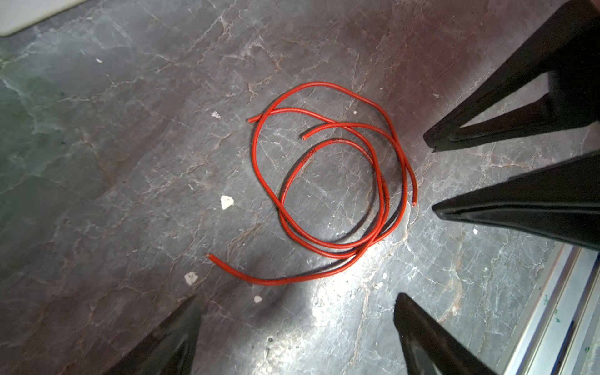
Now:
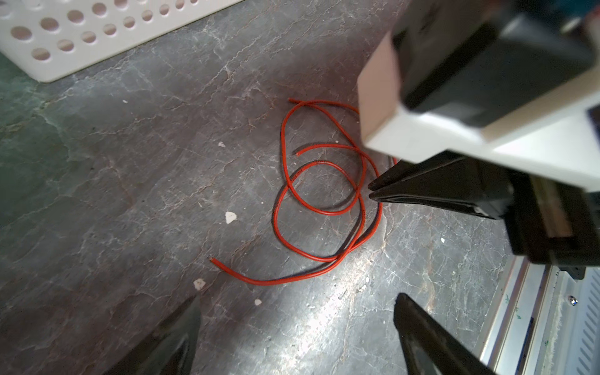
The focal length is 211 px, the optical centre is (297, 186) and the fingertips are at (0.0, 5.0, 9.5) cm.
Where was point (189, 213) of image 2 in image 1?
[178, 196]
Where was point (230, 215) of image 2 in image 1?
[226, 200]
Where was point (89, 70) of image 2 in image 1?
[54, 20]
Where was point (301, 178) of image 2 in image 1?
[311, 156]
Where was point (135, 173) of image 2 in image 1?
[114, 149]
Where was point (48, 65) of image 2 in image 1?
out of view
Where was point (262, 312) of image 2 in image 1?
[263, 310]
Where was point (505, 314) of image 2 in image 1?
[542, 317]
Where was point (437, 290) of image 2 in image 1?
[466, 288]
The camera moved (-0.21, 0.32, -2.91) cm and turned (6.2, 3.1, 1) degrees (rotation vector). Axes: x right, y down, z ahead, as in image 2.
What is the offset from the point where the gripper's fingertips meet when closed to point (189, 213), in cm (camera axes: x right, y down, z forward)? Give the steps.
In image 1: (178, 196)
Lens distortion: small
Without the rotation = (178, 196) rotated by (-6.2, -3.1, -1) degrees = (161, 222)
Shift in x = 161 - 189 = -28 px
Pixels from centre = 161 - 297 = -136 px
Depth = (focal length * move right - pixels from centre * move ahead) / shift = (211 * (-0.21) - (-136) * (-2.91)) / (-28) = (-44.31 - 395.76) / (-28) = -440.07 / (-28) = 15.7 cm
Right of the camera = (x - centre x) * depth / focal length = (189 - 297) * 15.7 / 211 = -8.0 cm
Down from the camera = (y - centre y) * depth / focal length = (213 - 186) * 15.7 / 211 = 2.0 cm
From the fingertips = (right, down, depth) - fingertips = (-8.0, 2.0, 15.7) - (0.0, 5.0, 9.5) = (-8.0, -3.0, 6.2) cm
Between the fingers? no
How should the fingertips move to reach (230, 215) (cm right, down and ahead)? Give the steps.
In image 1: (226, 200)
Lens distortion: small
Without the rotation = (226, 200) rotated by (-6.2, -3.1, -1) degrees = (212, 225)
Shift in x = 212 - 230 = -18 px
Pixels from centre = 212 - 297 = -85 px
Depth = (focal length * move right - pixels from centre * move ahead) / shift = (211 * (-0.21) - (-85) * (-2.91)) / (-18) = (-44.31 - 247.35) / (-18) = -291.66 / (-18) = 16.2 cm
Right of the camera = (x - centre x) * depth / focal length = (230 - 297) * 16.2 / 211 = -5.1 cm
Down from the camera = (y - centre y) * depth / focal length = (215 - 186) * 16.2 / 211 = 2.2 cm
From the fingertips = (right, down, depth) - fingertips = (-5.1, 2.2, 16.2) - (0.0, 5.0, 9.5) = (-5.1, -2.8, 6.7) cm
Between the fingers? no
